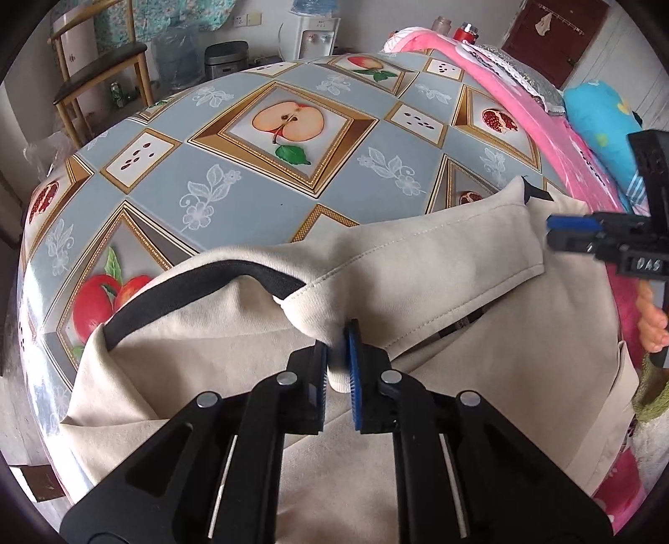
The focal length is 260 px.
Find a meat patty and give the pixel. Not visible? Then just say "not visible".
not visible

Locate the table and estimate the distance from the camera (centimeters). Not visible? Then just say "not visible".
(259,196), 16.5 cm

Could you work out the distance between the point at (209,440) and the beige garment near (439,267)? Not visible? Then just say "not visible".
13.0 cm

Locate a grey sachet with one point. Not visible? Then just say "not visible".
not visible

